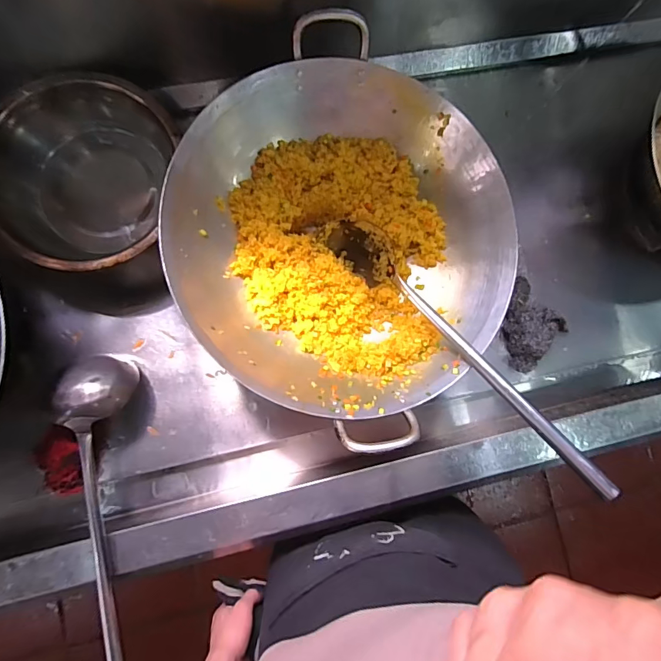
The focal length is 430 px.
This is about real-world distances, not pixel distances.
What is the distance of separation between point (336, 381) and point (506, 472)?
0.321m

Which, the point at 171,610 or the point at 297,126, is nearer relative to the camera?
the point at 297,126

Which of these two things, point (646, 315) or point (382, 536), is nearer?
point (382, 536)

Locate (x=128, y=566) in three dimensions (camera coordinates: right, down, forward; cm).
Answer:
(-29.3, 34.0, 63.8)

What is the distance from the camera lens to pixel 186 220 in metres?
0.587

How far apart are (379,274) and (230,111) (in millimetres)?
326

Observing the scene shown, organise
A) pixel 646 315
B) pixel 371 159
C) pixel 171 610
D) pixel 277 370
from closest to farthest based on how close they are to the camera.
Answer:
pixel 277 370 → pixel 371 159 → pixel 646 315 → pixel 171 610

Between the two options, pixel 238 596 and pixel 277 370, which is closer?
pixel 277 370

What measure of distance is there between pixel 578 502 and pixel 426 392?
51.45 inches

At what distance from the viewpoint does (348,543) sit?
63.6cm

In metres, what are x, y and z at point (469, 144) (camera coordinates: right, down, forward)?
(0.209, -0.281, 0.624)

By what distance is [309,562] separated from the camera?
63.2cm

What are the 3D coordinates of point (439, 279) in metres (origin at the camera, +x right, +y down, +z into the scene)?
(0.179, -0.085, 0.696)

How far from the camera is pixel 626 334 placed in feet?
2.663

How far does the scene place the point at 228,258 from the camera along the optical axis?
0.646m

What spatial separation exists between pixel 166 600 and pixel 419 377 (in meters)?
1.252

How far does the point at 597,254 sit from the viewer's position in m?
0.788

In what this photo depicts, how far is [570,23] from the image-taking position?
0.761 m

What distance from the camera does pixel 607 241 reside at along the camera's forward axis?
0.782 m

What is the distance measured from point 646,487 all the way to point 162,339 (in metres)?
1.746

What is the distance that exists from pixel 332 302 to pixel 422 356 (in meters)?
0.162

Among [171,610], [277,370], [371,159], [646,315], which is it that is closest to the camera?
[277,370]

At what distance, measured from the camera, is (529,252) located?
769 mm
